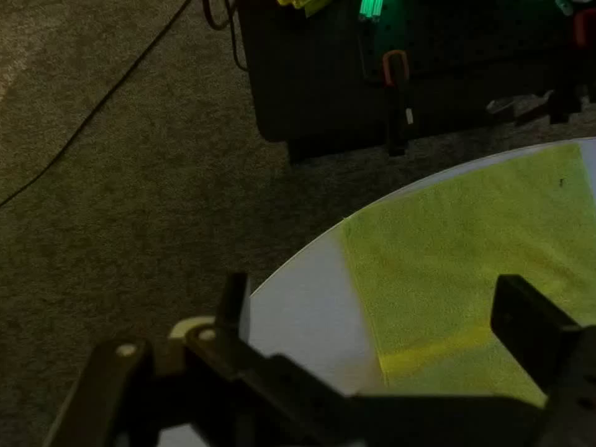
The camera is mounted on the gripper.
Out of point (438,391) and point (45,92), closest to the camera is point (438,391).
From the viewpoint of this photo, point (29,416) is 4.9 ft away.
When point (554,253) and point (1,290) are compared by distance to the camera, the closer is point (554,253).
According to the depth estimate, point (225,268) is 4.7 ft from the camera.
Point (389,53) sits 2.1 ft from the camera.
